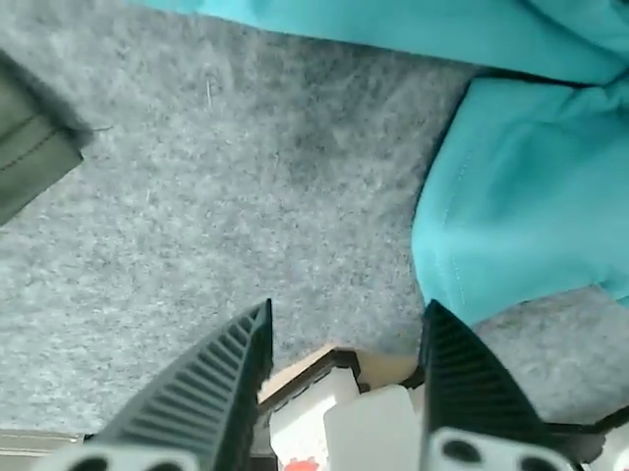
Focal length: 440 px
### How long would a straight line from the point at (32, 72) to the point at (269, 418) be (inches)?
7.5 in

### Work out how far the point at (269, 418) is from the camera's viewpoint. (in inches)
9.3 in

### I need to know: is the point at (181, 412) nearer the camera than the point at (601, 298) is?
yes

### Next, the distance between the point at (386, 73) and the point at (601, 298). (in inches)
6.5 in

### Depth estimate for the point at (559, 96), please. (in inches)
5.8 in

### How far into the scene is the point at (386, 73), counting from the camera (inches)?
5.5 in

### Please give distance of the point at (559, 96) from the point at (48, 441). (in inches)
11.0 in

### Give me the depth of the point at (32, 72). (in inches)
5.1 in

